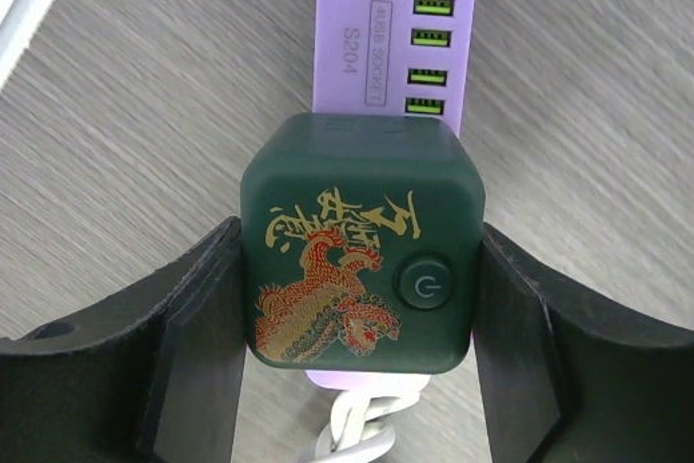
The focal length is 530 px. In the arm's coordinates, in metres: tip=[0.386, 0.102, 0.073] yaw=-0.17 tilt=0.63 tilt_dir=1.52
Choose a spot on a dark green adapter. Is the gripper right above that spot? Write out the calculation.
Dark green adapter: pixel (363, 206)
Spot straight below the gripper: (360, 232)
Error right in the image ≈ 0.003 m
Error up in the image ≈ 0.017 m
Image right, in the arm's axes = (cos(yaw), sin(yaw)) = (cos(-0.17), sin(-0.17)) = (0.986, -0.169)
Image up, in the arm's axes = (-sin(yaw), cos(yaw)) = (0.169, 0.986)
Move = error right × image right + error up × image up = 0.003 × (0.986, -0.169) + 0.017 × (0.169, 0.986) = (0.006, 0.016) m
Target = tip + move = (0.386, 0.102) + (0.006, 0.016) = (0.392, 0.118) m
Distance to move = √(0.006² + 0.016²) = 0.017 m
Lined up (within 0.02 m)? 0.017 < 0.02, so yes
